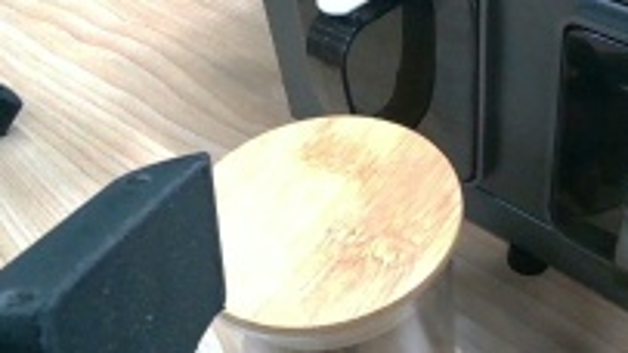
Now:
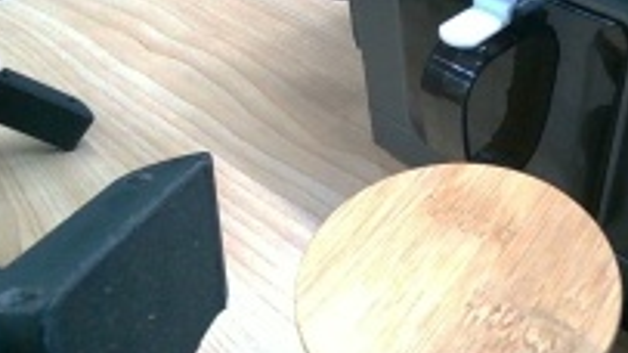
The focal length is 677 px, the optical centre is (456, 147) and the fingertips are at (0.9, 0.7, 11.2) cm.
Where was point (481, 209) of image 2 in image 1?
[348, 152]
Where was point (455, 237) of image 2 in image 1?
[324, 176]
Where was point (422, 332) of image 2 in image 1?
[287, 254]
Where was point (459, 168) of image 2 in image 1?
[333, 120]
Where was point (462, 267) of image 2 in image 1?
[326, 201]
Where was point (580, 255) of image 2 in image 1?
[429, 186]
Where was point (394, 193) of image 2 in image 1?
[274, 144]
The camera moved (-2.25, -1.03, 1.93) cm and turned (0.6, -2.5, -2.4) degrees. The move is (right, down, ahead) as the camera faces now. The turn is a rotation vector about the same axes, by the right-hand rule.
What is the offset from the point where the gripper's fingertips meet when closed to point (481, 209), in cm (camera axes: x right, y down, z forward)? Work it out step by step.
Same point in image 1: (348, 152)
Lens distortion: small
Without the rotation = (348, 152) rotated by (-0.6, 2.5, 2.4) degrees = (378, 155)
Shift in x = 378 - 481 = -103 px
Pixels from centre = 378 - 456 = -78 px
Depth = (focal length · move right - pixels from centre · move ahead) / shift = (677 · (-2.25) - (-78) · 1.93) / (-103) = (-1523.25 - (-150.54)) / (-103) = -1372.71 / (-103) = 13.3 cm
Right of the camera = (x - centre x) · depth / focal length = (481 - 456) · 13.3 / 677 = 0.5 cm
Down from the camera = (y - centre y) · depth / focal length = (209 - 147) · 13.3 / 677 = 1.2 cm
From the fingertips = (right, down, depth) - fingertips = (0.5, 1.2, 13.3) - (0.9, 0.7, 11.2) = (-0.4, 0.5, 2.1) cm
Between the fingers? no
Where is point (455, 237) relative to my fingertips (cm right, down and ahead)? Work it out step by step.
Same point in image 1: (324, 176)
Lens distortion: small
Without the rotation = (324, 176) rotated by (-0.6, 2.5, 2.4) degrees = (353, 178)
Shift in x = 353 - 455 = -102 px
Pixels from centre = 353 - 456 = -103 px
Depth = (focal length · move right - pixels from centre · move ahead) / shift = (677 · (-2.25) - (-103) · 1.93) / (-102) = (-1523.25 - (-198.79)) / (-102) = -1324.46 / (-102) = 13.0 cm
Right of the camera = (x - centre x) · depth / focal length = (455 - 456) · 13.0 / 677 = 0.0 cm
Down from the camera = (y - centre y) · depth / focal length = (237 - 147) · 13.0 / 677 = 1.7 cm
From the fingertips = (right, down, depth) - fingertips = (0.0, 1.7, 13.0) - (0.9, 0.7, 11.2) = (-0.9, 1.0, 1.8) cm
Between the fingers? maybe
